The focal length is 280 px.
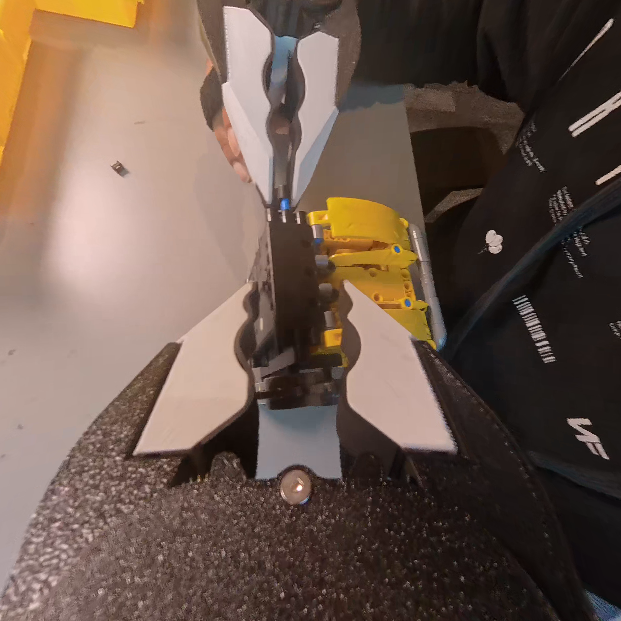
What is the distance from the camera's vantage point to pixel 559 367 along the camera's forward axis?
0.594 feet

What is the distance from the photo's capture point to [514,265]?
19.9 centimetres

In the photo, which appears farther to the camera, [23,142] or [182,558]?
[23,142]

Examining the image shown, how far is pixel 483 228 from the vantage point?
0.779 feet

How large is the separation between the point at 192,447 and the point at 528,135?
29.3 centimetres

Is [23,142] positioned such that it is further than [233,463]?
Yes

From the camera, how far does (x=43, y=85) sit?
241mm

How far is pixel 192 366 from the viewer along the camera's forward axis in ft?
0.271

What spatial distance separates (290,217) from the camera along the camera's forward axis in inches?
5.76

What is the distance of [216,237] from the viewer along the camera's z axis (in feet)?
0.812

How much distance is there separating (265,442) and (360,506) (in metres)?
0.193

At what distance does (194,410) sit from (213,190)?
9.42 inches

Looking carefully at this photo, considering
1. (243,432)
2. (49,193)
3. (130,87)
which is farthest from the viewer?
(130,87)

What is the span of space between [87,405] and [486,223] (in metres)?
0.346

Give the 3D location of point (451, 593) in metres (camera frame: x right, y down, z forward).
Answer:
(0.020, 0.041, 0.041)

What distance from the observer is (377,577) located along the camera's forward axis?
4.2 cm

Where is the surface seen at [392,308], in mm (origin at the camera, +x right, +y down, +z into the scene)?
(45, -1, 154)

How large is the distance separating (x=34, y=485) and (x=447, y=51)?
510 millimetres

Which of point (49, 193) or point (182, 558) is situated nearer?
point (182, 558)

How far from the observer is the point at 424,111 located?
4.236ft

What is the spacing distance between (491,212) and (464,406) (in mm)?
220

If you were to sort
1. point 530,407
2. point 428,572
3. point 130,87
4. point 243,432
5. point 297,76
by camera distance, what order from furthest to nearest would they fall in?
1. point 130,87
2. point 530,407
3. point 297,76
4. point 243,432
5. point 428,572

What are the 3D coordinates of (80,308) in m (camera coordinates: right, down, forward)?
(-0.183, -0.002, 0.213)
